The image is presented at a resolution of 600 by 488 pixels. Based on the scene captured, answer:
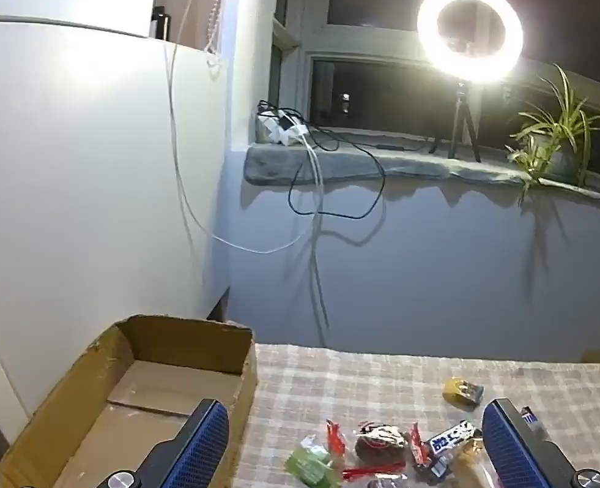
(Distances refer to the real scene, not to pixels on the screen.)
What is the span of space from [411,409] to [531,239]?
0.593m

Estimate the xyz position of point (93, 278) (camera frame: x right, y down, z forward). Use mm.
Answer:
(-246, 31, 396)

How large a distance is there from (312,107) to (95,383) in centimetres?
137.5

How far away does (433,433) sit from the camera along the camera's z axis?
0.314 meters

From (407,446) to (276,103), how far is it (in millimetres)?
1342

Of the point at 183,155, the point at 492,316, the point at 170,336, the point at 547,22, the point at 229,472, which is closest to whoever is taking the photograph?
the point at 229,472

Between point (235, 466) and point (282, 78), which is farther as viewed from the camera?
point (282, 78)

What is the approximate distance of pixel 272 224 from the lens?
2.729ft

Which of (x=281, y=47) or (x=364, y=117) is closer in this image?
(x=281, y=47)

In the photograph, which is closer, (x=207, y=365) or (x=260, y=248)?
(x=207, y=365)

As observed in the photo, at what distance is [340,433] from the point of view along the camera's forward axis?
0.308m

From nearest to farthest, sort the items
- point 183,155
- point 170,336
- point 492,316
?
point 170,336, point 183,155, point 492,316

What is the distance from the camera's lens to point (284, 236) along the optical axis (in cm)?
83.6

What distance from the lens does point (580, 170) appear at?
2.184 ft

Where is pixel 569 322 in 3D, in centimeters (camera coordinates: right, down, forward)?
(68.7, 18.1, 77.0)

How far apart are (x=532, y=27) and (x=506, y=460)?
1.740m

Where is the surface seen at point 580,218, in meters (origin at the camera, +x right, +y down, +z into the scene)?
(0.635, -0.083, 0.694)

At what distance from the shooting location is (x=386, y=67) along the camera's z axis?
138.9 cm

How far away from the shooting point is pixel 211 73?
659mm

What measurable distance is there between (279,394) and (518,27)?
97.0cm

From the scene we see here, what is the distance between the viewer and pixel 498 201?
726 millimetres

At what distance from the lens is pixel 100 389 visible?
33.6cm

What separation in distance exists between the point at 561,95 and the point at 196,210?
915mm
